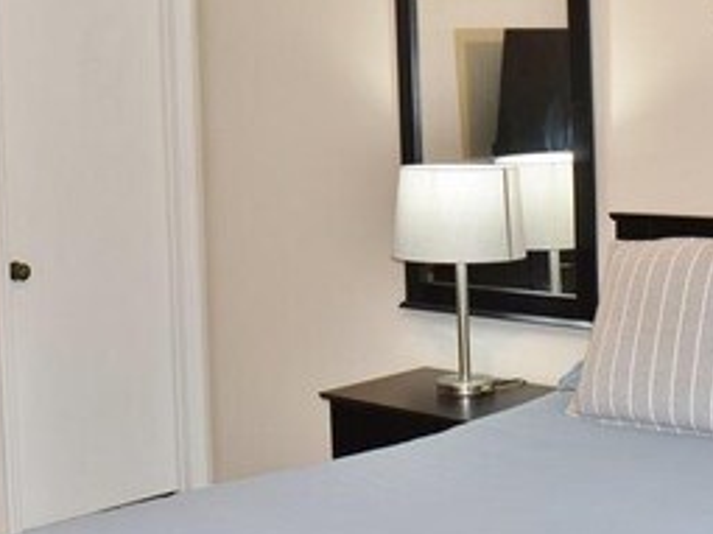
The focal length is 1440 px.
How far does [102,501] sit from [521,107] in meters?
2.16

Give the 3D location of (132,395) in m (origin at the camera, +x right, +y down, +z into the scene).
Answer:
(-0.81, 0.46, 5.24)

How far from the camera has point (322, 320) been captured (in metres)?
4.91

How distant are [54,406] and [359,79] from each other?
1.56m

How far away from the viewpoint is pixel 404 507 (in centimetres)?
280

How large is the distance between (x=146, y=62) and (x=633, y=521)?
307cm

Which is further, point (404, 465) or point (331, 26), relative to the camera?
point (331, 26)

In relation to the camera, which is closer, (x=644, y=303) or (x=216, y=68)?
(x=644, y=303)

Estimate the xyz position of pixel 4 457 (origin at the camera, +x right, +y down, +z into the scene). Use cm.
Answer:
(-118, 63, 489)

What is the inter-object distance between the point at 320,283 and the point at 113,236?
0.80m

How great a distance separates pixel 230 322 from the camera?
527 centimetres

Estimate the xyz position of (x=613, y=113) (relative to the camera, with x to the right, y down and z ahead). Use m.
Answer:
(0.71, -0.43, 3.95)

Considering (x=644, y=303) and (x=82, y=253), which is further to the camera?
(x=82, y=253)

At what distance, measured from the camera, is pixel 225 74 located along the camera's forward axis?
5.16 metres

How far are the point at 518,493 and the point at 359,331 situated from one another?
1.96m

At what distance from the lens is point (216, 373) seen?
5350 mm

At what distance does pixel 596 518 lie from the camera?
105 inches

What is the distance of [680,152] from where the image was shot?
12.5 ft

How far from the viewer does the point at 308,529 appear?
268 cm

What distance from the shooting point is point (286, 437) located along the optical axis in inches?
201

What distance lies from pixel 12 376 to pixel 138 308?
1.77ft
